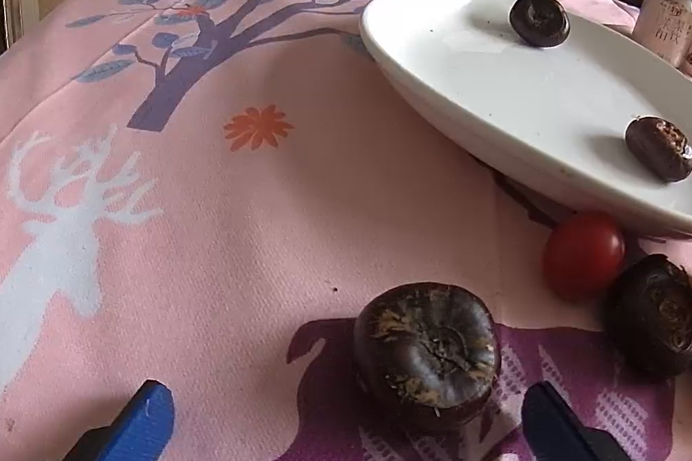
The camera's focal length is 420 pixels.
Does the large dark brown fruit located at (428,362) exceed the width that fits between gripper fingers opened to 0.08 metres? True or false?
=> False
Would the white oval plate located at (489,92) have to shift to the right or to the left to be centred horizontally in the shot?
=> Left
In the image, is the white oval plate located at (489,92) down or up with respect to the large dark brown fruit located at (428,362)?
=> Up
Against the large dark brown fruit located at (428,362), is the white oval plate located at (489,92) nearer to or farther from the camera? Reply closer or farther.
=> Farther
